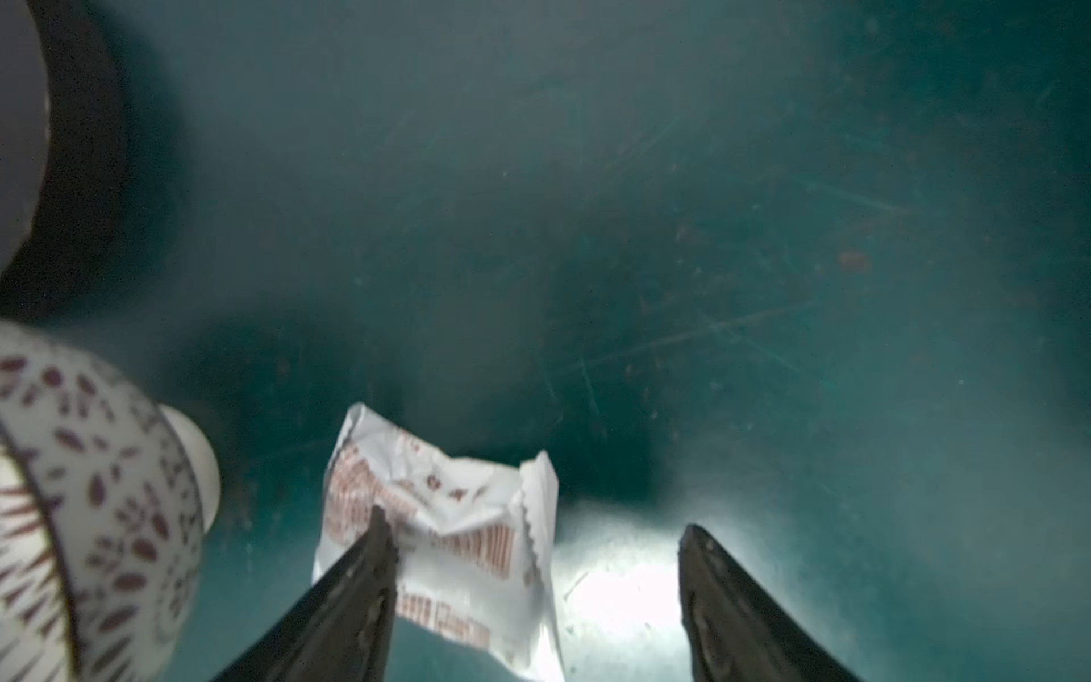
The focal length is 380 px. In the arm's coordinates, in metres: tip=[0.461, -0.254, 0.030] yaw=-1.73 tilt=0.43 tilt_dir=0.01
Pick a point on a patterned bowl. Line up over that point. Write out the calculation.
Patterned bowl: pixel (100, 500)
Where the gripper would land: (540, 546)
Offset right in the image ~ -0.084 m
Offset up in the image ~ 0.020 m
Image right, in the arm's axes = (cos(yaw), sin(yaw)) = (cos(-1.73), sin(-1.73)) = (-0.159, -0.987)
Image up, in the arm's axes = (-sin(yaw), cos(yaw)) = (0.987, -0.159)
Move = offset right * image right + offset up * image up = -0.084 * (-0.159, -0.987) + 0.020 * (0.987, -0.159) = (0.033, 0.080) m
New position = tip + move = (0.461, -0.254) + (0.033, 0.080) = (0.494, -0.174) m
Length of the move = sqrt(0.033**2 + 0.080**2) = 0.087 m
Lined up already (within 0.02 m)? 0.087 >= 0.02, so no
